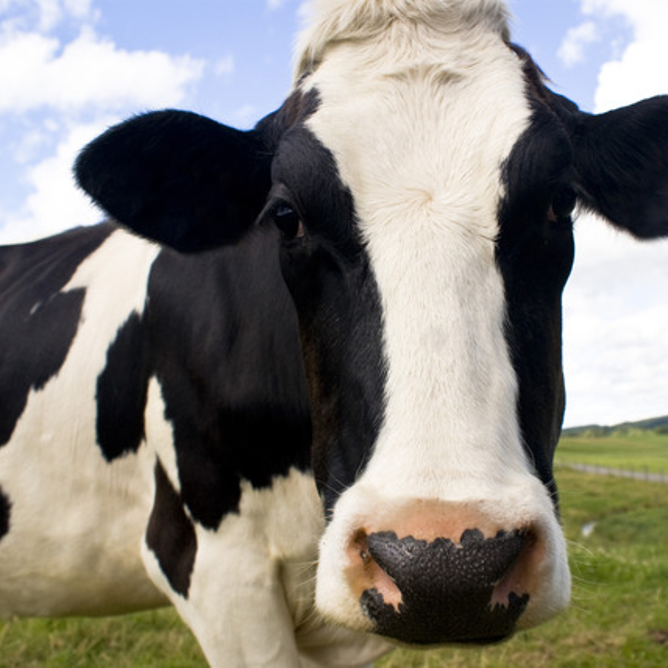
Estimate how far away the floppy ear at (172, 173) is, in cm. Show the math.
Edge pixels: (74, 176), (270, 176)
Physical size ≈ 17.9 cm
Apparent size = 270 − 74 = 196 px
Focal length ≈ 830 px
Depth = focal length × physical size / apparent size = 830 × 17.9 / 196 = 75.8 cm
